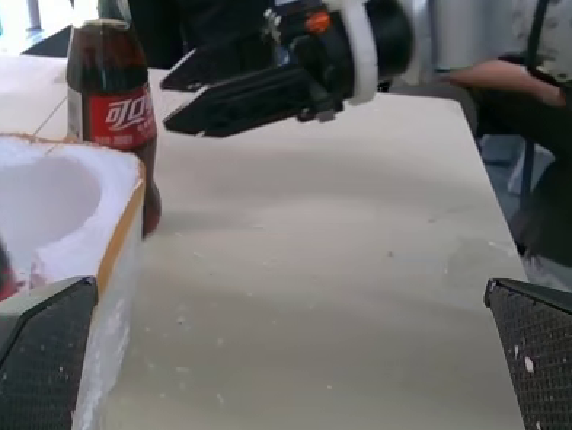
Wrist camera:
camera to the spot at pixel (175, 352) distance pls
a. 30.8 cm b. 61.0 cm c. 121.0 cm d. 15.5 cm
a. 30.8 cm

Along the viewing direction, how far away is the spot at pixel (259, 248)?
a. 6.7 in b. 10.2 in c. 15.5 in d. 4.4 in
c. 15.5 in

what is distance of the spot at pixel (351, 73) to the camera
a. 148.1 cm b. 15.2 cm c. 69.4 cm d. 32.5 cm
d. 32.5 cm

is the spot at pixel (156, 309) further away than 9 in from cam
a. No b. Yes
b. Yes

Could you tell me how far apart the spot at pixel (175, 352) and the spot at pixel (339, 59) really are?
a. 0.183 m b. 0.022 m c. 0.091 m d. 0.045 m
a. 0.183 m

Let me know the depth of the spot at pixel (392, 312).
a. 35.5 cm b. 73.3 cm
a. 35.5 cm

